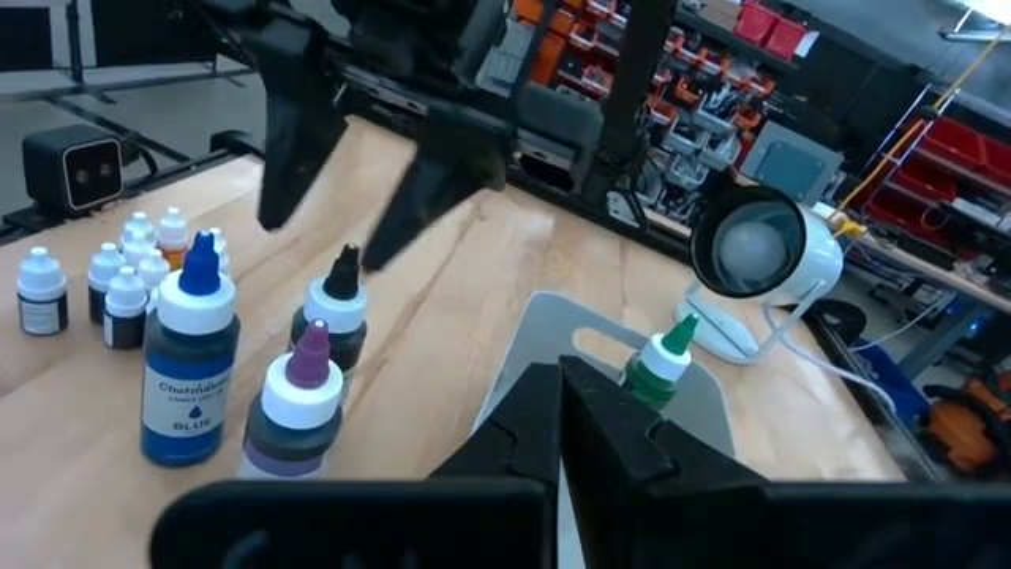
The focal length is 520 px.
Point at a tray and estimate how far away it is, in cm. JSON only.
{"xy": [556, 316], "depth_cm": 34.1}
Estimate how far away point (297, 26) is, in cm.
21.3
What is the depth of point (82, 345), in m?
0.271
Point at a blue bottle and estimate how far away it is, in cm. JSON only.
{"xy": [191, 329], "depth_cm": 20.2}
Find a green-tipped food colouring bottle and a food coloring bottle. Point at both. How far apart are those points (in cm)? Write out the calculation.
Green-tipped food colouring bottle: pixel (654, 369), depth ≈ 30.3 cm
Food coloring bottle: pixel (293, 421), depth ≈ 18.4 cm
Offset across the image ≈ 16.4 cm
Depth offset = 30.3 − 18.4 = 11.9 cm
Straight-line distance = √(offset across the image² + depth offset²) = √(16.4² + 11.9²) = 20.3 cm
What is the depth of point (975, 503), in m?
0.035
